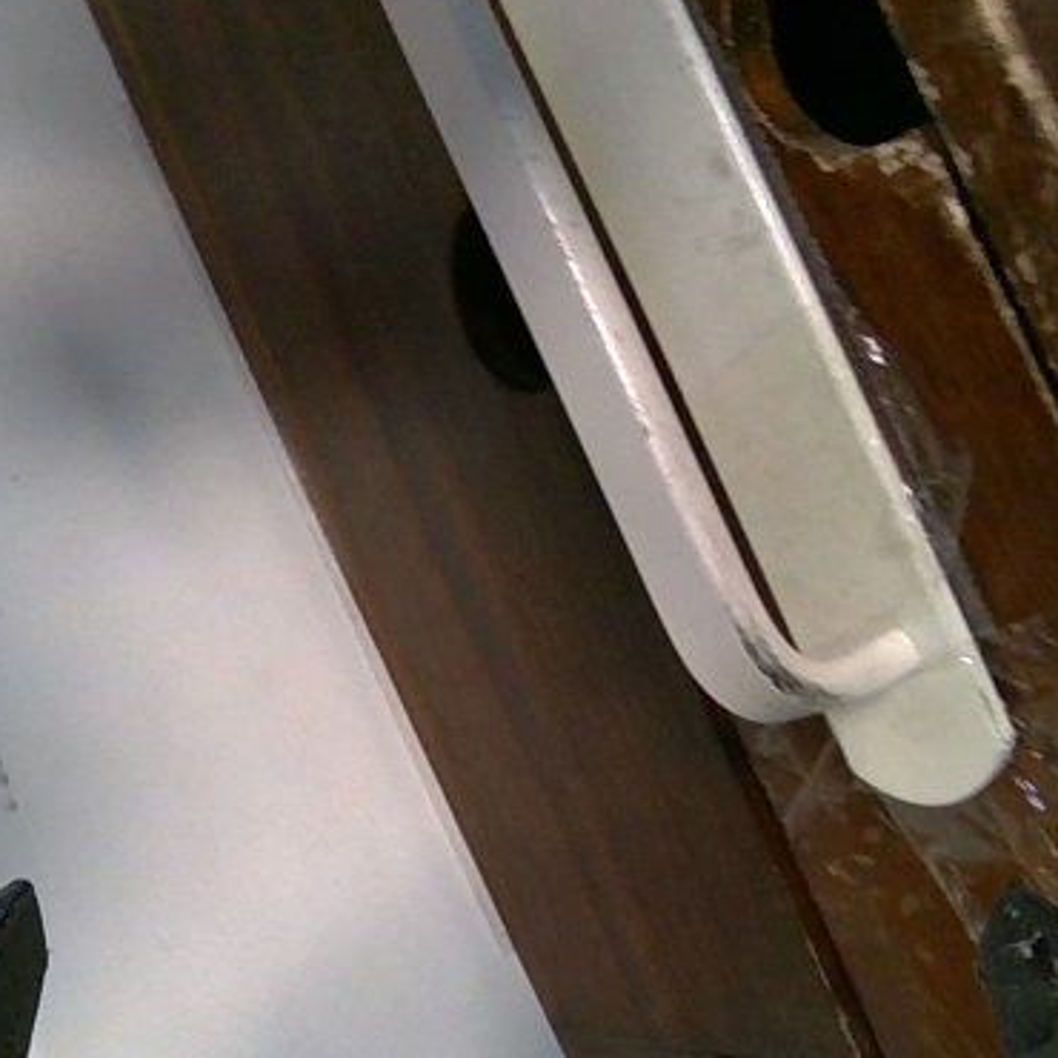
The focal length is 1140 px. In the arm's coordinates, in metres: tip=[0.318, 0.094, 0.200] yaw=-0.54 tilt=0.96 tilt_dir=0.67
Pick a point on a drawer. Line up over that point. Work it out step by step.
Drawer: pixel (973, 358)
Going straight down, the gripper lands at: (42, 1009)
Gap right in the picture: about 0.072 m
Gap up in the picture: about 0.076 m
Picture right, in the arm's axes = (cos(yaw), sin(yaw)) = (cos(-0.54), sin(-0.54)) = (0.858, -0.514)
Picture up, in the arm's axes = (-sin(yaw), cos(yaw)) = (0.514, 0.858)
Move = gap right * picture right + gap up * picture up = 0.072 * (0.858, -0.514) + 0.076 * (0.514, 0.858) = (0.101, 0.028) m
Target = tip + move = (0.318, 0.094) + (0.101, 0.028) = (0.419, 0.122) m
Distance to move = sqrt(0.101^2 + 0.028^2) = 0.105 m
Already lined up (within 0.02 m)? 0.105 >= 0.02, so no
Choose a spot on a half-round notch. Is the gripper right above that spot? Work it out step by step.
Half-round notch: pixel (833, 41)
Going straight down, the gripper lands at: (42, 1009)
Gap right in the picture: about 0.056 m
Gap up in the picture: about 0.126 m
Picture right, in the arm's axes = (cos(yaw), sin(yaw)) = (cos(-0.54), sin(-0.54)) = (0.858, -0.514)
Picture up, in the arm's axes = (-sin(yaw), cos(yaw)) = (0.514, 0.858)
Move = gap right * picture right + gap up * picture up = 0.056 * (0.858, -0.514) + 0.126 * (0.514, 0.858) = (0.113, 0.079) m
Target = tip + move = (0.318, 0.094) + (0.113, 0.079) = (0.431, 0.173) m
Distance to move = sqrt(0.113^2 + 0.079^2) = 0.138 m
Lined up (within 0.02 m)? 0.138 >= 0.02, so no
